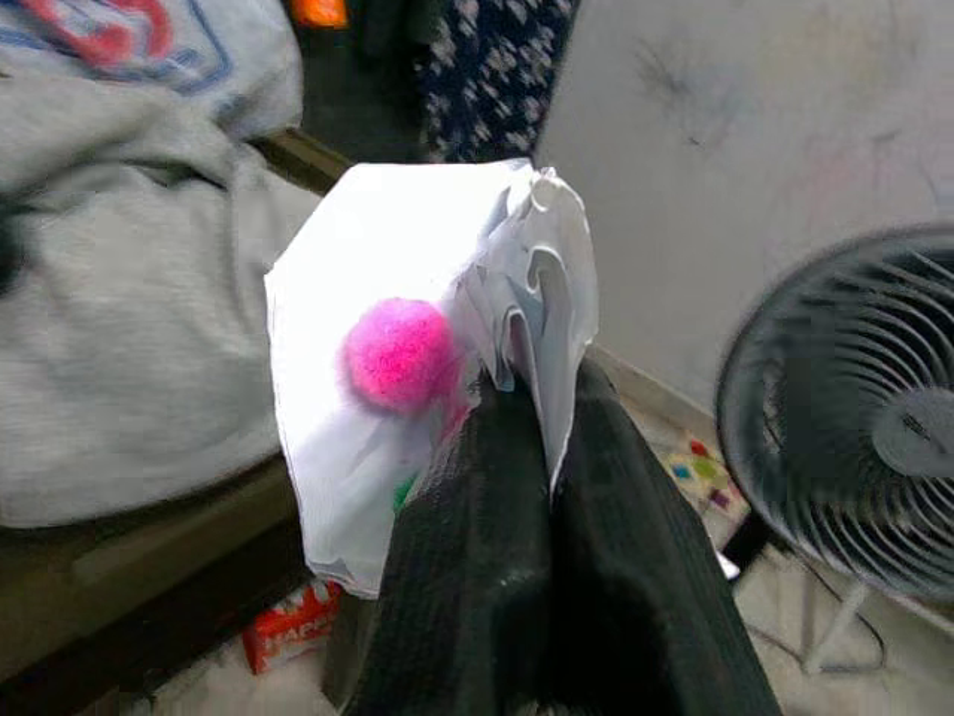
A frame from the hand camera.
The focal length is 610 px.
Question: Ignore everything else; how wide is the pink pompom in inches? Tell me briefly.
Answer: Probably around 0.8 in.

